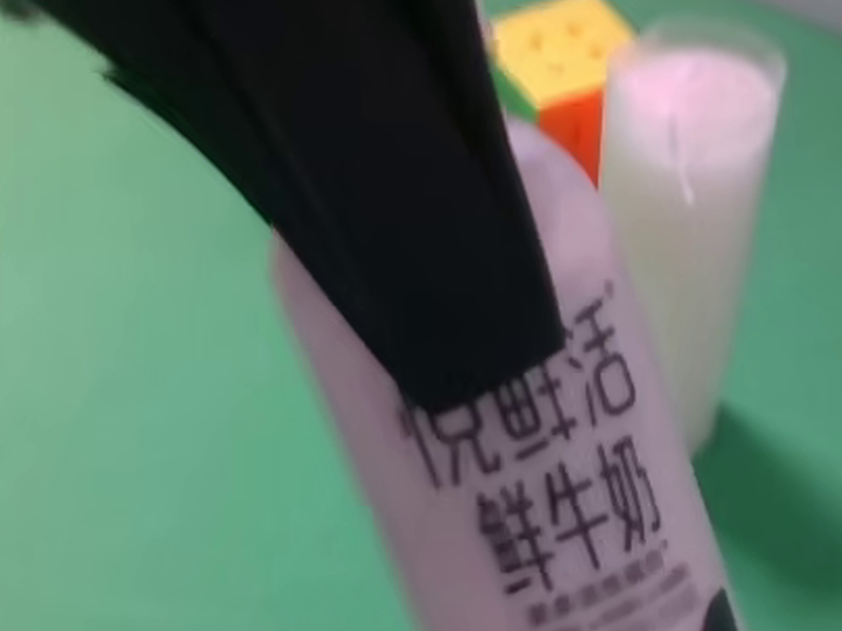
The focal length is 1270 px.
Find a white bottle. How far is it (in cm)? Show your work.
Location: (540, 513)
Edge pixels: (405, 581), (688, 464)
Size in pixels = √((688 − 405)² + (581 − 464)²) = 306 px
Physical size ≈ 4.3 cm
Distance from the camera = focal length × physical size ÷ size in pixels = 1270 × 4.3 ÷ 306 = 17.8 cm
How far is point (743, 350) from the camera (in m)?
0.501
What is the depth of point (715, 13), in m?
0.621
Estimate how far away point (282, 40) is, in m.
0.128
